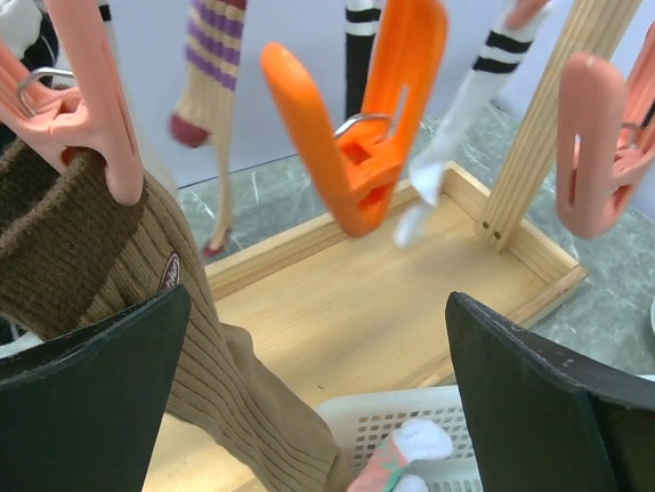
1. What's the distance to point <221, 261> from the camera position in cm? No need to be exact. Say it as you would aloud.
forty-nine centimetres
2. What's the depth to point <151, 340> in cm? No need to be exact. Say it as you would aloud.
twelve centimetres
3. So how far away from us is point <301, 432> in this picture in cm? No need to be exact. Say it as you would aloud.
twenty-eight centimetres
4. Please tell me the depth of point <312, 284> as seen from the camera. Give it in cm. No need to be exact. Say it as you would aloud.
fifty-three centimetres
5. Relative to the camera, is point <647, 249> nearer than point <128, 335>? Write 1 for yes and 0 for no.
0
